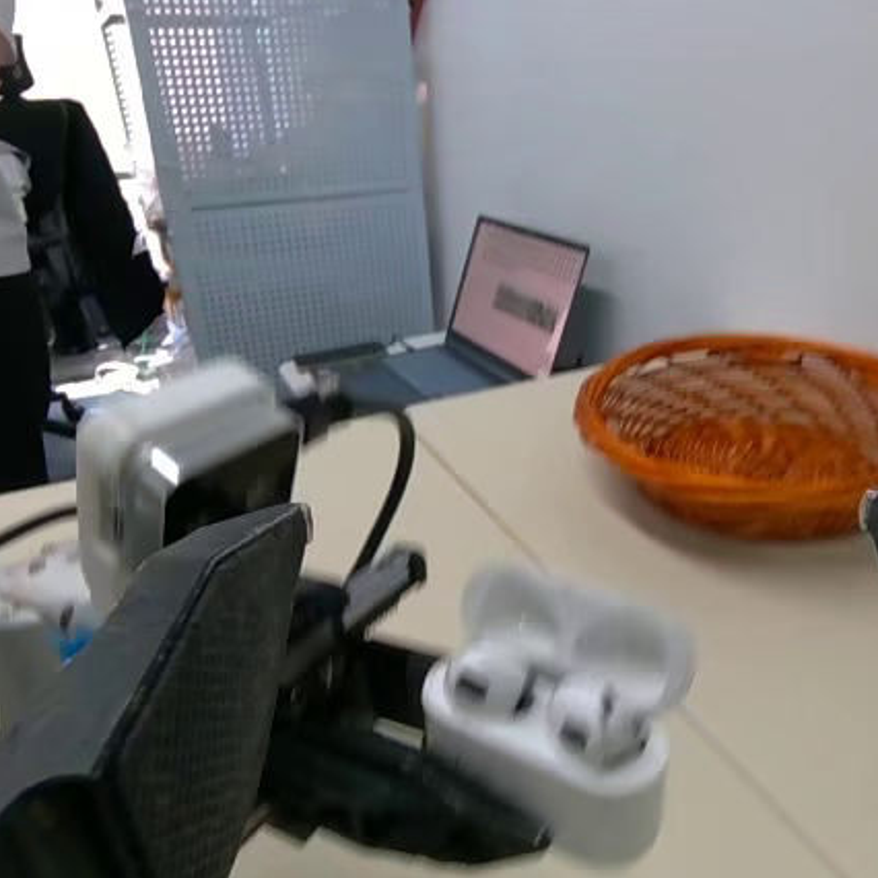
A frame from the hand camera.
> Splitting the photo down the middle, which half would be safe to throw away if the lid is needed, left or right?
Left.
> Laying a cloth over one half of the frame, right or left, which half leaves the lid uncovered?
Left.
